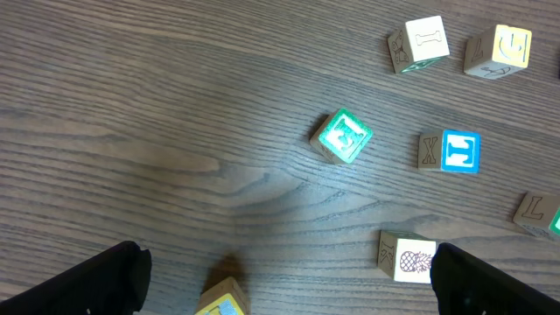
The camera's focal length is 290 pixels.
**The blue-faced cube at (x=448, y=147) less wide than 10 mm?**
Nope.

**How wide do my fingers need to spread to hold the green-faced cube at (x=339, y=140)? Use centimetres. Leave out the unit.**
3.3

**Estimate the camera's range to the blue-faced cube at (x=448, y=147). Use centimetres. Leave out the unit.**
20.9

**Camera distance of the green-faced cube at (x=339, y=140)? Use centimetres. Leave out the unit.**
20.2

